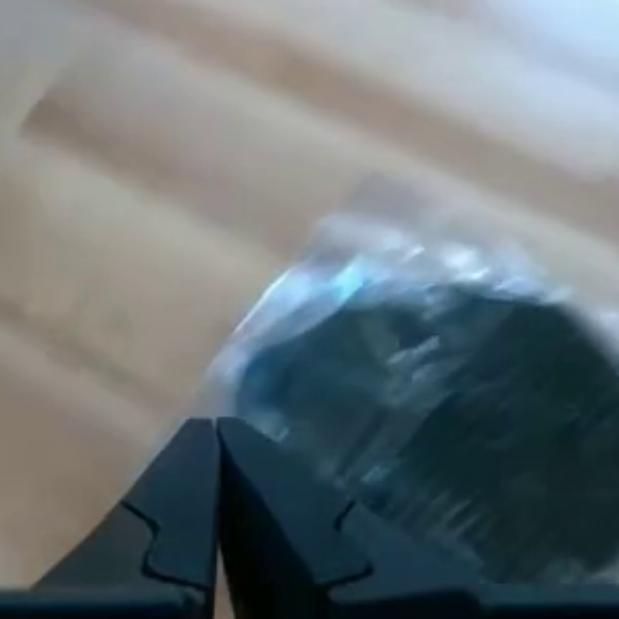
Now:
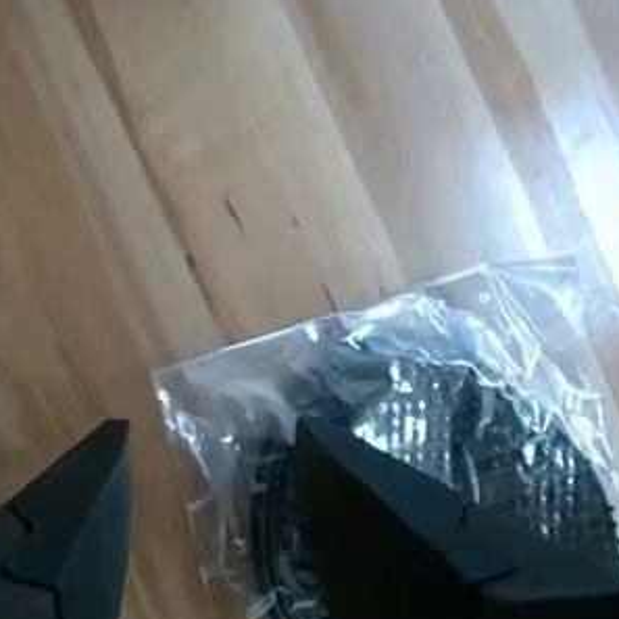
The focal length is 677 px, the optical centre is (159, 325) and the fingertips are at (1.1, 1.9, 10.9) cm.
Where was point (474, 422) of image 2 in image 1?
[419, 319]
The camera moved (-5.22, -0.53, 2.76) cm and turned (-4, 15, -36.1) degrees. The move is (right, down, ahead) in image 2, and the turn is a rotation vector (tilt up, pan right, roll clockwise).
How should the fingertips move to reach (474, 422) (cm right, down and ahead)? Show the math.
In image 1: (419, 319)
Lens distortion: small
Without the rotation = (419, 319) rotated by (4, -15, 36.1) degrees = (212, 369)
Shift in x = 212 − 474 = -262 px
Pixels from centre = 212 − 159 = 53 px
Depth = (focal length × move right − pixels from centre × move ahead) / shift = (677 × (-5.22) − 53 × 2.76) / (-262) = (-3533.94 − 146.28) / (-262) = -3680.22 / (-262) = 14.0 cm
Right of the camera = (x − centre x) × depth / focal length = (474 − 159) × 14.0 / 677 = 6.5 cm
Down from the camera = (y − centre y) × depth / focal length = (422 − 325) × 14.0 / 677 = 2.0 cm
From the fingertips = (right, down, depth) − fingertips = (6.5, 2.0, 14.0) − (1.1, 1.9, 10.9) = (5.4, 0.1, 3.1) cm
If I closed now, would that point be between the fingertips? no
